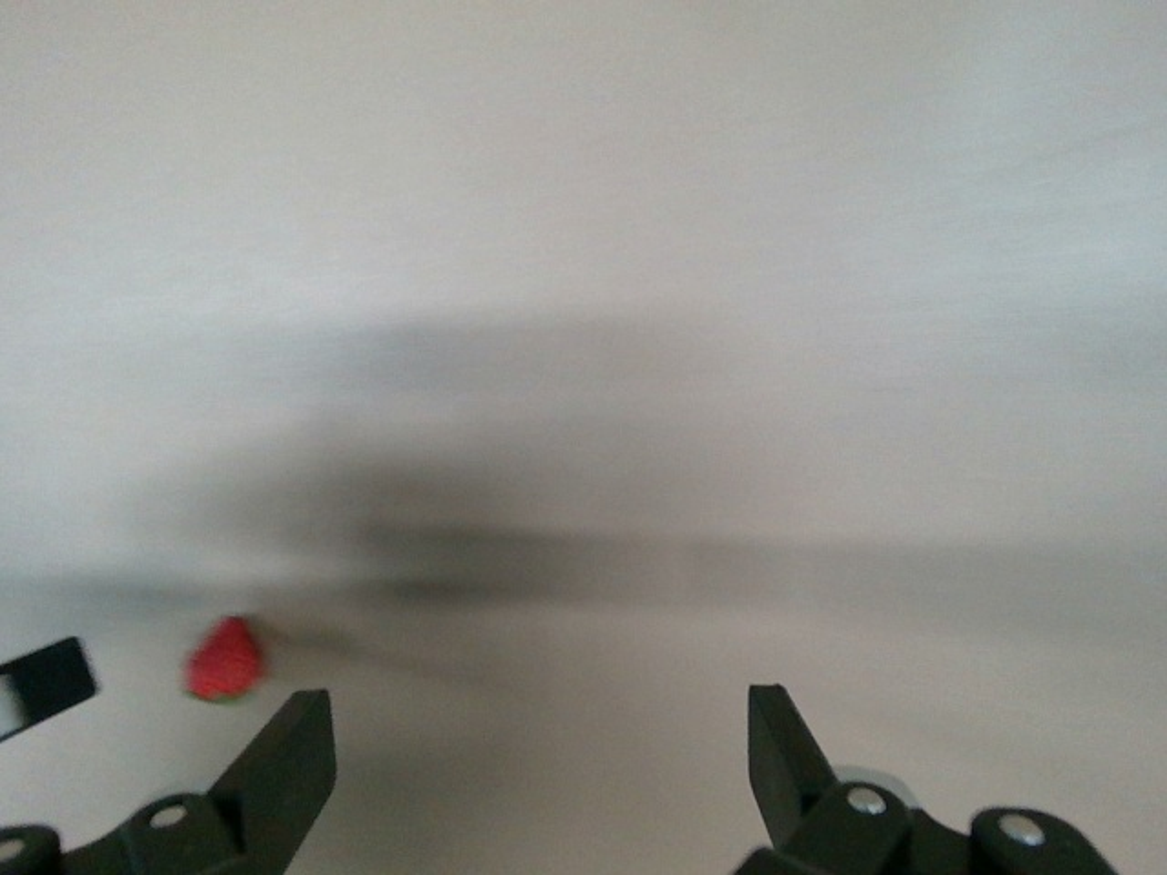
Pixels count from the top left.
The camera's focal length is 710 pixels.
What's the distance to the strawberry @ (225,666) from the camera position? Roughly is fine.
Estimated at 29 cm.
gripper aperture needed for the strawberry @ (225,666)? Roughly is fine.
The strawberry @ (225,666): about 3 cm.
